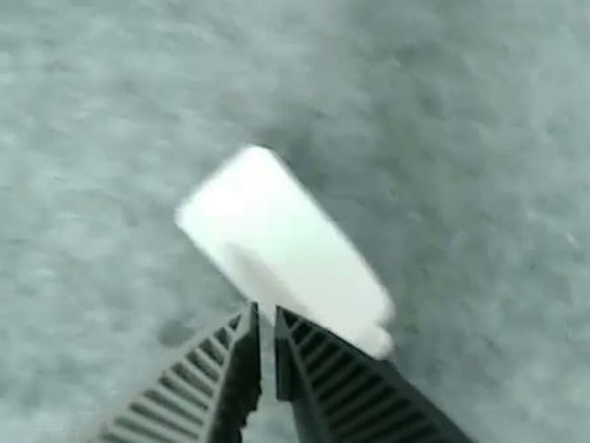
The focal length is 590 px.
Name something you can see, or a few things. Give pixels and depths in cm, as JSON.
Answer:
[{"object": "white outlet socket", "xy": [282, 247], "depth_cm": 14.5}]

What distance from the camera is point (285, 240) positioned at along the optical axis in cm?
14.5

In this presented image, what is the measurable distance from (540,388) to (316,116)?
0.328ft

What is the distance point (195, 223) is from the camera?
14.7cm

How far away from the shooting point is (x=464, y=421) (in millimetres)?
164

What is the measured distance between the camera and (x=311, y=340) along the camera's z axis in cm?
11.3

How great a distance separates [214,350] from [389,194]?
0.071 m

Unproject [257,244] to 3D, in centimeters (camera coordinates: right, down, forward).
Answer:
(-0.9, 0.6, 14.4)

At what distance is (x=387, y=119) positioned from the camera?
0.162 m

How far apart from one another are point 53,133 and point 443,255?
4.19 inches

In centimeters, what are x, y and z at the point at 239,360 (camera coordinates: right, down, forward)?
(-1.0, 2.6, 11.1)

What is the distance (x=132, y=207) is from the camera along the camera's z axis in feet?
0.503

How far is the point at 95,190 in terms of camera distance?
152mm

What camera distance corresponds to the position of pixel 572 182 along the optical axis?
0.552 feet

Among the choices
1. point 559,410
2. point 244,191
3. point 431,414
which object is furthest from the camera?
point 559,410

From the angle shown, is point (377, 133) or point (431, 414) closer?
point (431, 414)
